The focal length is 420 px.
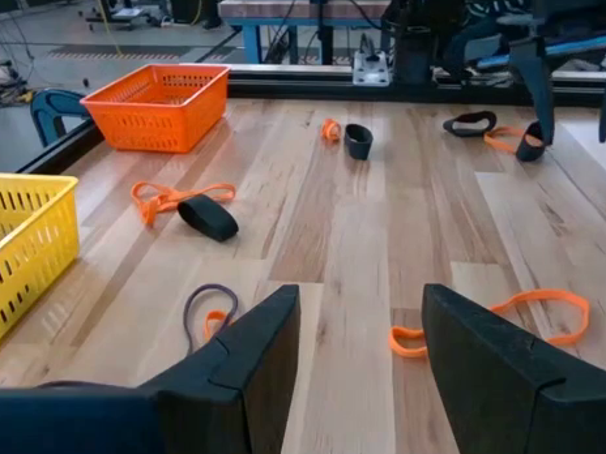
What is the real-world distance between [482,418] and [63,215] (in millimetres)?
294

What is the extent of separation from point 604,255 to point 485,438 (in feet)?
0.963

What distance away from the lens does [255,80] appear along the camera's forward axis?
63.1cm

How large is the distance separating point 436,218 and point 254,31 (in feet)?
4.848

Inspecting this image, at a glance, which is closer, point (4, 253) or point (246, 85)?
point (4, 253)

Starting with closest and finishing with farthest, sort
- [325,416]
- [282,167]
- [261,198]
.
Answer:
[325,416] < [261,198] < [282,167]

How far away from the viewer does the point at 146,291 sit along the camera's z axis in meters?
0.285

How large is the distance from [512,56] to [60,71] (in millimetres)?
4446

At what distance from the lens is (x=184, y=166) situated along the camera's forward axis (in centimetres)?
43.9

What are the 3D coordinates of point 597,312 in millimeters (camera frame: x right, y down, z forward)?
(184, 53, 251)

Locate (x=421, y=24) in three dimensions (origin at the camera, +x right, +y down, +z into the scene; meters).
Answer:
(0.148, -0.254, 0.521)

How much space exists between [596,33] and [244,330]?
38.6cm

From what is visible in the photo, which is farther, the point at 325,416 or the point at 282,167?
the point at 282,167

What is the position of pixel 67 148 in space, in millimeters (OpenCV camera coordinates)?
(-241, -81, 448)

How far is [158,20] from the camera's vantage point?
17.154ft

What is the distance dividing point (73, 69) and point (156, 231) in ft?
14.094

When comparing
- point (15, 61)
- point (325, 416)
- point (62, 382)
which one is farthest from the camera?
point (15, 61)

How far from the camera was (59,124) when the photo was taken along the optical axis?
52.3cm

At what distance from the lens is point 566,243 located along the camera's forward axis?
1.016 feet

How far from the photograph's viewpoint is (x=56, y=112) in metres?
0.512

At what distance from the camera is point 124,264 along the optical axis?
0.310 meters

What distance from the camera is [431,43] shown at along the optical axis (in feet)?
1.781

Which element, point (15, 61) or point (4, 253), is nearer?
point (4, 253)
